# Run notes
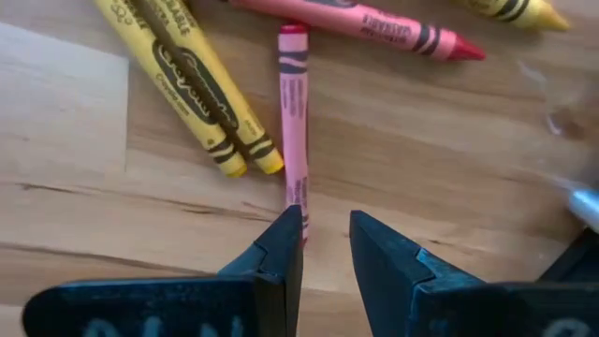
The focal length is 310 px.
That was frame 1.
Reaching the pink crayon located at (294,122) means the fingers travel 14 millimeters left, 34 millimeters up and 9 millimeters forward.
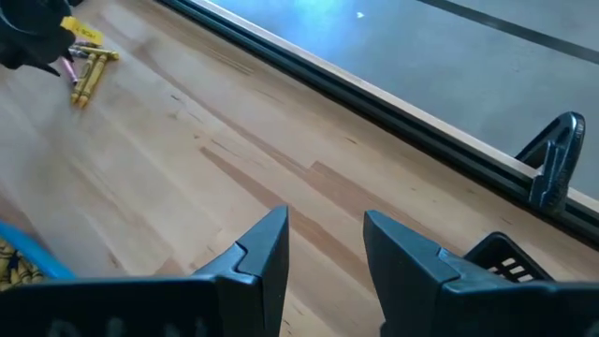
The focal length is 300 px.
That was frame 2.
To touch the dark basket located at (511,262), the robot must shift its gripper 138 millimeters right, 84 millimeters down and 84 millimeters forward.
